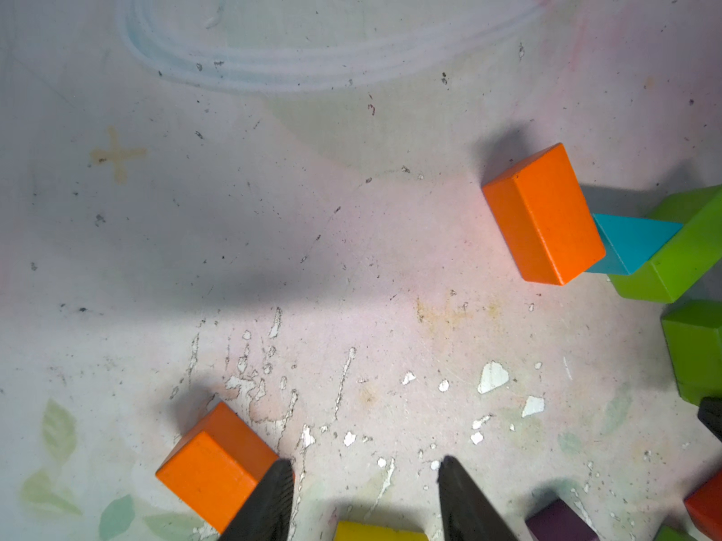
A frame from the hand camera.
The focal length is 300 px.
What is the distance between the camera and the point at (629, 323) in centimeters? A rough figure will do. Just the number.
19
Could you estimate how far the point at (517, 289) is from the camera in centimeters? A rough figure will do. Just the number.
18
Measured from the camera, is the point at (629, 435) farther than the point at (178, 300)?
Yes
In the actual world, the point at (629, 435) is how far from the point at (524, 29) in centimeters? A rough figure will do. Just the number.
25
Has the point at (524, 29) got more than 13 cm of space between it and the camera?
Yes
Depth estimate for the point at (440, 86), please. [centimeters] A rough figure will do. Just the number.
17
